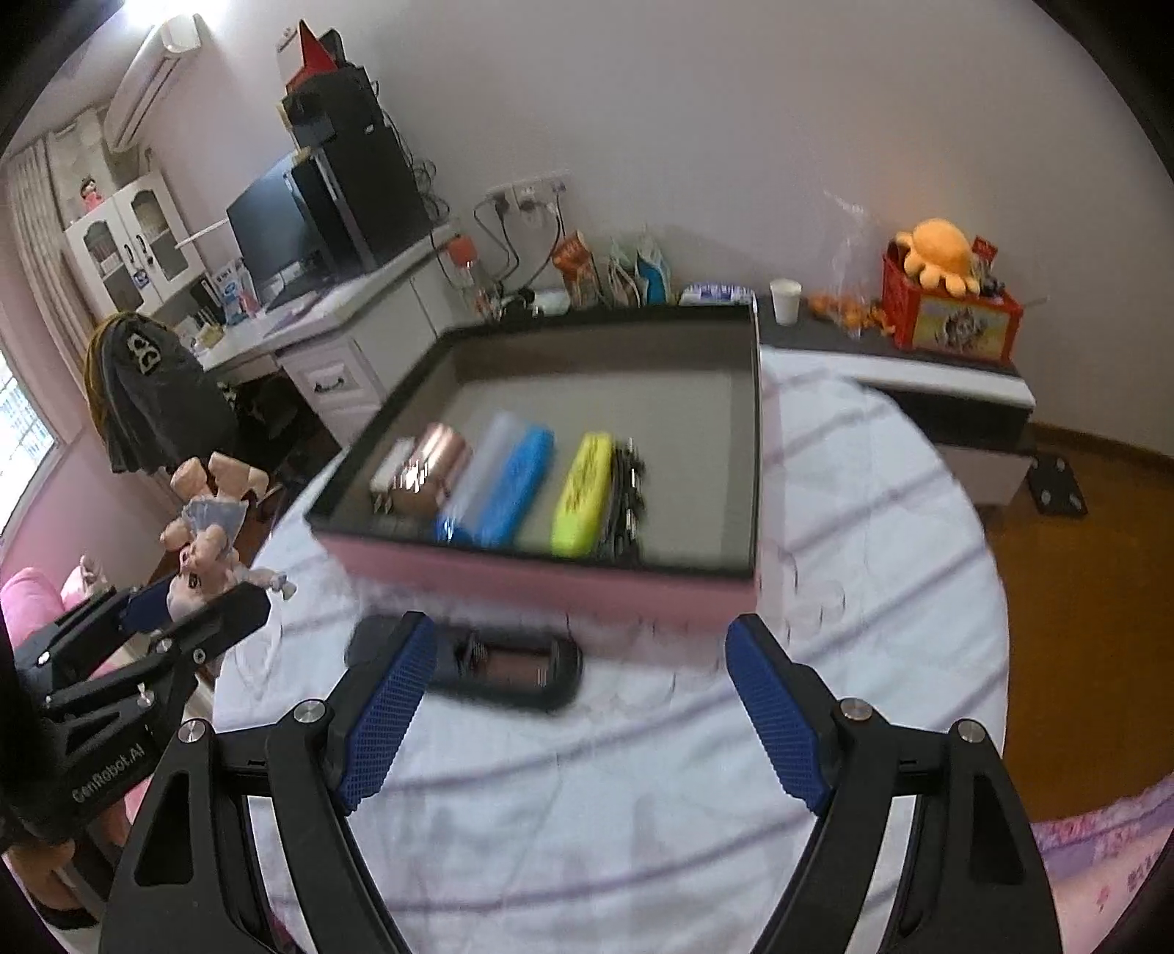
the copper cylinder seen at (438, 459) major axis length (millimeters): 67
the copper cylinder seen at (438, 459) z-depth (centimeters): 29.2
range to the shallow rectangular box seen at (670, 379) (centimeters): 34.8
